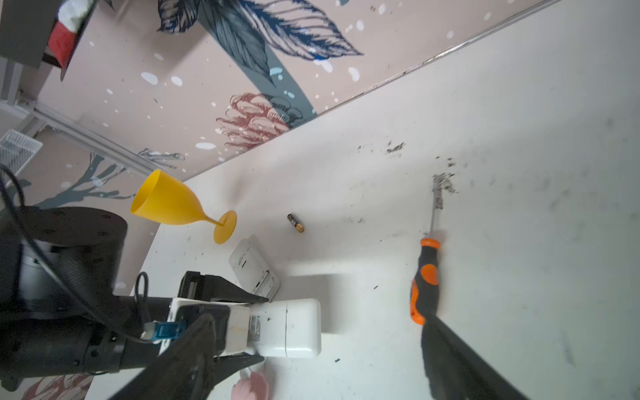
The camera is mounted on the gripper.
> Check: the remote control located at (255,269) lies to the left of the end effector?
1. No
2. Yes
2
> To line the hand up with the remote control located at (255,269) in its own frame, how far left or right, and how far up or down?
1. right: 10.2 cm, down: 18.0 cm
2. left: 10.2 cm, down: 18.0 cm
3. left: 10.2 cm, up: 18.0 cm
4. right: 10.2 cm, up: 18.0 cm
2
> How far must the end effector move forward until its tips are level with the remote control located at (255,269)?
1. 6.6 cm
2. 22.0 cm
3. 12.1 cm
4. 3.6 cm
2
